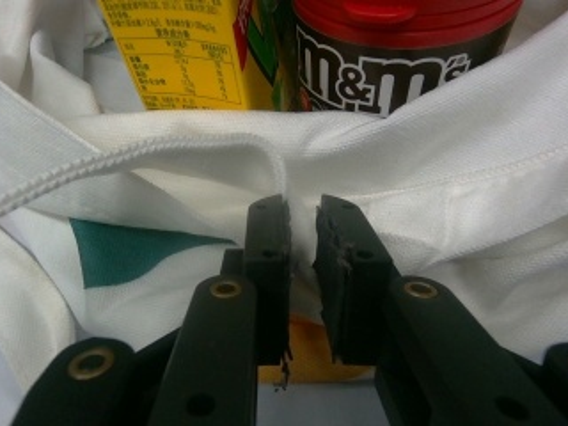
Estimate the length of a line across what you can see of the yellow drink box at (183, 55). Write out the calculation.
Physical span ≈ 5.0 cm
Edges: (121, 55), (277, 55)
Apparent span = 277 − 121 = 156 px
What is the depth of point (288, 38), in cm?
13.8
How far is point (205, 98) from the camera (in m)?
0.122
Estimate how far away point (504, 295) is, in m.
0.088
